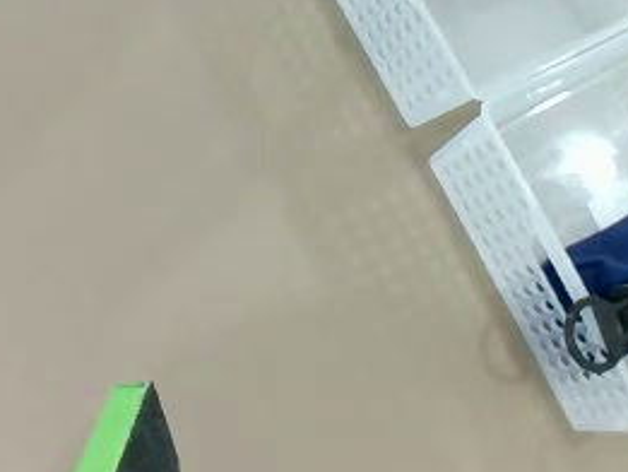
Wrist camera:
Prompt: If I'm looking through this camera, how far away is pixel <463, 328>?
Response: The distance from the camera to pixel <463, 328> is 50.3 centimetres.

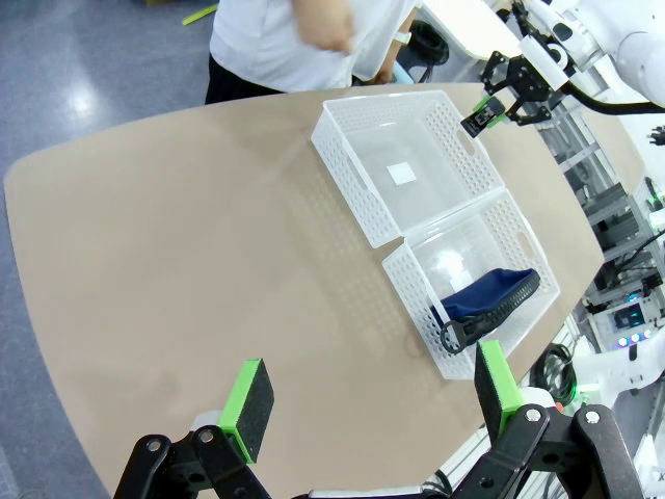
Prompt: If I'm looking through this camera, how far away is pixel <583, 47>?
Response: The distance from the camera to pixel <583, 47> is 37.6 centimetres.

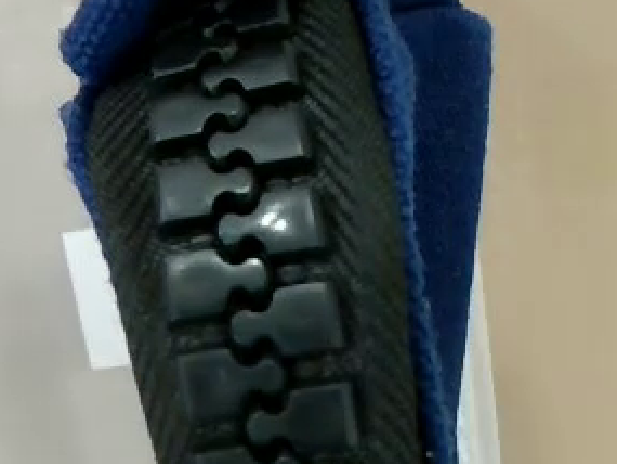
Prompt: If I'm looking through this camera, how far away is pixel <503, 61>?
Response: The distance from the camera to pixel <503, 61> is 27.6 centimetres.

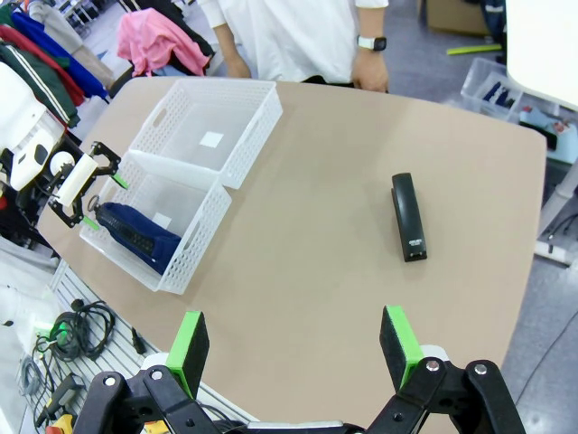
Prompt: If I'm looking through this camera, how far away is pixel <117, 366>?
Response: The distance from the camera to pixel <117, 366> is 67.7 centimetres.

